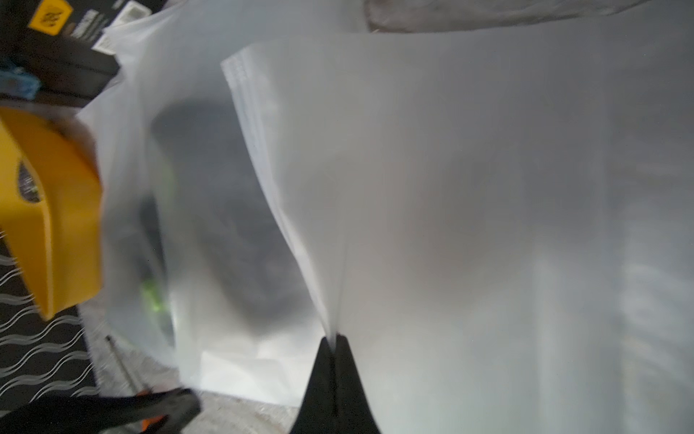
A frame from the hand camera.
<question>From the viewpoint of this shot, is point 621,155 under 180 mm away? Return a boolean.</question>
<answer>true</answer>
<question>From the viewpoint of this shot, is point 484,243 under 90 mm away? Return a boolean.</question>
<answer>false</answer>
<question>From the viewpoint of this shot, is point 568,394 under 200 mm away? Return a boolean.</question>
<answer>true</answer>
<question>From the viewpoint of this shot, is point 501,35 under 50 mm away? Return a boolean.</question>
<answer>false</answer>
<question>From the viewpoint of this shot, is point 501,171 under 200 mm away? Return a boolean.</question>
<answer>true</answer>
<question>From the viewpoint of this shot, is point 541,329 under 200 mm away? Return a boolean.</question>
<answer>true</answer>
